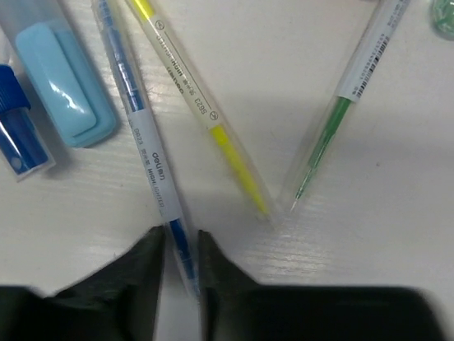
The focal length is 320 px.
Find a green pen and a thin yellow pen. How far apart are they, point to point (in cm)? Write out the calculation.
Green pen: at (390, 11), depth ≈ 12.8 cm
Thin yellow pen: at (201, 103), depth ≈ 13.7 cm
Offset in the image plane ≈ 8.3 cm
Depth offset = 13.7 − 12.8 = 0.9 cm
Straight-line distance = √(offset in the image plane² + depth offset²) = √(8.3² + 0.9²) = 8.3 cm
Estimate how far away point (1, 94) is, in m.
0.116
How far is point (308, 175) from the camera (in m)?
0.144
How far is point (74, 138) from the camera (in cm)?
12.7
